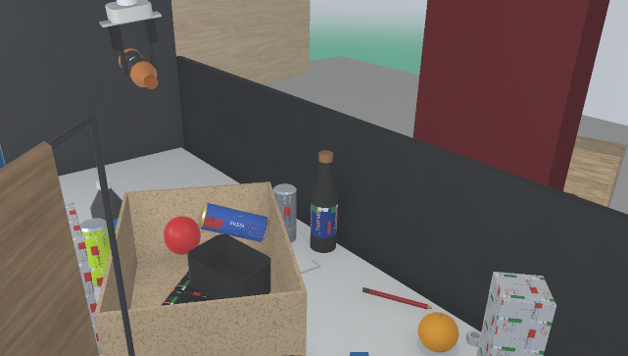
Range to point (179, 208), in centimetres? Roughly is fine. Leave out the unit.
111

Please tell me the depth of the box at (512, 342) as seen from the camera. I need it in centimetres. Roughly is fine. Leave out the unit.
74

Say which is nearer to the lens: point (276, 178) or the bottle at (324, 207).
bottle at (324, 207)

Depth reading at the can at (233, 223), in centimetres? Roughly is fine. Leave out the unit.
103

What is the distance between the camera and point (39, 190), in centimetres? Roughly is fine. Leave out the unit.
47

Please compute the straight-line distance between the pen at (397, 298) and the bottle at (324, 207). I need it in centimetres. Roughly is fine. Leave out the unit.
25

